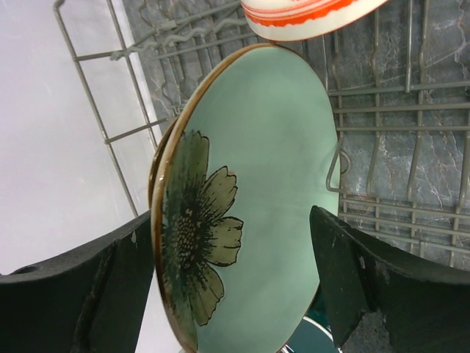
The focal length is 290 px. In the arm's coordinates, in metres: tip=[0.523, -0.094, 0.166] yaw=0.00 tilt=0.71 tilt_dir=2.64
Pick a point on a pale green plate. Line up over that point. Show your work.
Pale green plate: at (257, 147)
Spot straight below the gripper: (235, 213)
Gap right in the picture ≈ -0.016 m (measured parallel to the ground, though from here the point appears right of the landing spot)
Gap up in the picture ≈ 0.016 m
Picture right, in the arm's axes = (cos(yaw), sin(yaw)) = (cos(0.00), sin(0.00)) = (1.000, 0.000)
Picture up, in the arm's axes = (-sin(yaw), cos(yaw)) = (0.000, 1.000)
Move = gap right × picture right + gap up × picture up = -0.016 × (1.000, 0.000) + 0.016 × (0.000, 1.000) = (-0.016, 0.016) m
Goal = tip + move = (0.523, -0.094) + (-0.016, 0.016) = (0.507, -0.078) m
Length of the move = √((-0.016)² + 0.016²) = 0.023 m
Lined up already (within 0.02 m)? 0.023 ≥ 0.02, so no
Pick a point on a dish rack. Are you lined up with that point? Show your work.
Dish rack: at (396, 110)
Spot straight below the gripper: (235, 213)
Gap right in the picture ≈ 0.041 m
Gap up in the picture ≈ 0.023 m
Picture right, in the arm's axes = (cos(yaw), sin(yaw)) = (cos(0.00), sin(0.00)) = (1.000, 0.000)
Picture up, in the arm's axes = (-sin(yaw), cos(yaw)) = (0.000, 1.000)
Move = gap right × picture right + gap up × picture up = 0.041 × (1.000, 0.000) + 0.023 × (0.000, 1.000) = (0.041, 0.023) m
Goal = tip + move = (0.523, -0.094) + (0.041, 0.023) = (0.564, -0.071) m
Length of the move = √(0.041² + 0.023²) = 0.047 m
Lined up (within 0.02 m)? 0.047 ≥ 0.02, so no
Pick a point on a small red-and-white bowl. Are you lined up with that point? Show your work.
Small red-and-white bowl: at (308, 15)
Spot straight below the gripper: (235, 213)
Gap right in the picture ≈ 0.006 m
Gap up in the picture ≈ 0.088 m
Picture right, in the arm's axes = (cos(yaw), sin(yaw)) = (cos(0.00), sin(0.00)) = (1.000, 0.000)
Picture up, in the arm's axes = (-sin(yaw), cos(yaw)) = (0.000, 1.000)
Move = gap right × picture right + gap up × picture up = 0.006 × (1.000, 0.000) + 0.088 × (0.000, 1.000) = (0.006, 0.088) m
Goal = tip + move = (0.523, -0.094) + (0.006, 0.088) = (0.529, -0.006) m
Length of the move = √(0.006² + 0.088²) = 0.088 m
Lined up (within 0.02 m)? 0.088 ≥ 0.02, so no
